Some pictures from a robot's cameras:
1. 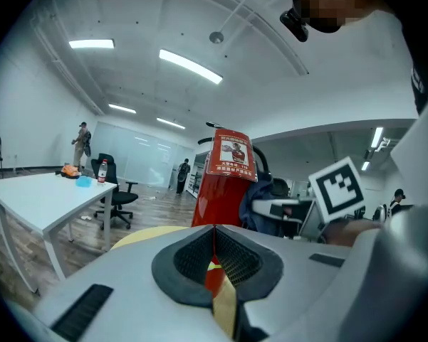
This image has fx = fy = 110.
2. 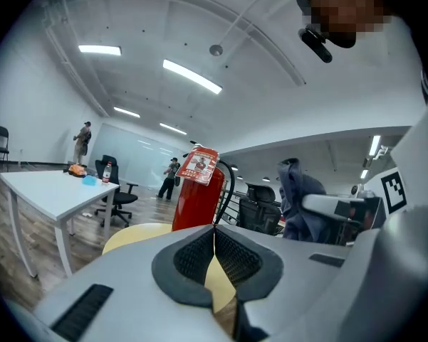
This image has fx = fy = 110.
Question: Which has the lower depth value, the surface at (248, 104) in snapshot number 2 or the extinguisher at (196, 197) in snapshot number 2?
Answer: The extinguisher at (196, 197) in snapshot number 2.

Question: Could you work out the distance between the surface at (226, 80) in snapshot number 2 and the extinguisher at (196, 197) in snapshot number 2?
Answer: 10.7 feet.

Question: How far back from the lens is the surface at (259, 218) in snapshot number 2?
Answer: 3.0 feet.

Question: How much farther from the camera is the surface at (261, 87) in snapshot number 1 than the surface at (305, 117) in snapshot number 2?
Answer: 2.7 feet.

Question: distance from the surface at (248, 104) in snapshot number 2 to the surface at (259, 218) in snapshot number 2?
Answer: 10.7 feet.

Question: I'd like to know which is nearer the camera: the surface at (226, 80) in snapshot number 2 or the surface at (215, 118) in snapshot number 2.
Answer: The surface at (226, 80) in snapshot number 2.

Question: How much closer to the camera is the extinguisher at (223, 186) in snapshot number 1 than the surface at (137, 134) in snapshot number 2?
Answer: 14.3 feet.

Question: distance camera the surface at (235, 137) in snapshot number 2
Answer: 10.7 feet.

